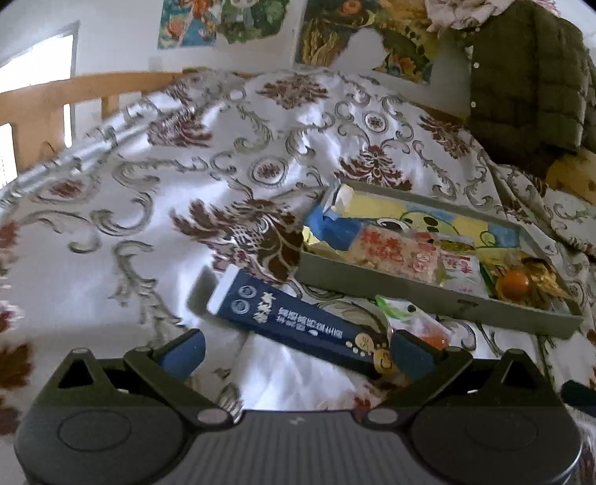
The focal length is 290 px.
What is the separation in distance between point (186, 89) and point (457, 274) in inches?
30.10

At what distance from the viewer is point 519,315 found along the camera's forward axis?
22.4 centimetres

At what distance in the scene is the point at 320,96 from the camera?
596 mm

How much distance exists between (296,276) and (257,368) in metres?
0.122

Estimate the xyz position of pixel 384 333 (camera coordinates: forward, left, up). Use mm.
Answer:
(221, -71, -73)

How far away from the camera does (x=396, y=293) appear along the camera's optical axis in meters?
0.249

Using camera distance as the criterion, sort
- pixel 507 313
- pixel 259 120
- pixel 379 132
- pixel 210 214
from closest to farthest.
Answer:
1. pixel 507 313
2. pixel 210 214
3. pixel 259 120
4. pixel 379 132

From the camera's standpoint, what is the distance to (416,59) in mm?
891

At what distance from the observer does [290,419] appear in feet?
0.182

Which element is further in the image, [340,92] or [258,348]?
[340,92]

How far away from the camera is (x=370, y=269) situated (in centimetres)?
24.5

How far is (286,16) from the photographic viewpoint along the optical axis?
2.718ft

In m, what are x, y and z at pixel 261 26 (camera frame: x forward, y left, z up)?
(0.849, 0.135, 0.802)

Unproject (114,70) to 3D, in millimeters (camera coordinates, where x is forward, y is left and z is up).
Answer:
(890, 778, 751)

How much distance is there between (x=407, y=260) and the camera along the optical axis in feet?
0.921

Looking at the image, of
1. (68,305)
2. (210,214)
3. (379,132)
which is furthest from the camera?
(379,132)

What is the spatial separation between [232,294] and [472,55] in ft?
3.299

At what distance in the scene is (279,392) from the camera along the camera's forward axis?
15.2 centimetres

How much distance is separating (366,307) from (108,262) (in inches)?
8.35

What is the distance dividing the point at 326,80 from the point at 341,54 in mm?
398

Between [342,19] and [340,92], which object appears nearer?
[340,92]

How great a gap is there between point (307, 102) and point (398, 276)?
18.61 inches

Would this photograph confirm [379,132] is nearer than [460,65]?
Yes
